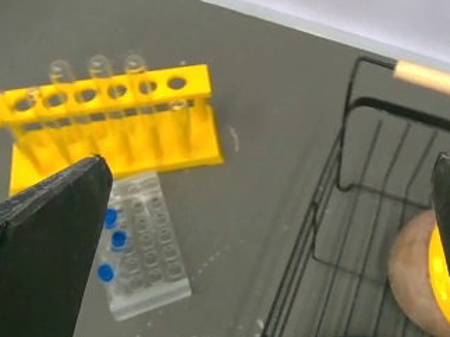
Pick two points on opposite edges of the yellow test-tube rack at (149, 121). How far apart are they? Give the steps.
Physical span ≈ 21.7 cm
Opposite edges: (12, 139), (212, 109)
Apparent span = √((212 − 12)² + (139 − 109)²) = 202 px
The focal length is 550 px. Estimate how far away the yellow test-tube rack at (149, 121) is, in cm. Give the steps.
Distance from the camera = focal length × physical span / apparent span = 550 × 21.7 / 202 = 59.1 cm
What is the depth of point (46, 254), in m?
0.108
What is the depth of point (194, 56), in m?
0.735
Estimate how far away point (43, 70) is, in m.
0.704
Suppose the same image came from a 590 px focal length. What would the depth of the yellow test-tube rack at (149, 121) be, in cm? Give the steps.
Distance from the camera = focal length × physical span / apparent span = 590 × 21.7 / 202 = 63.4 cm
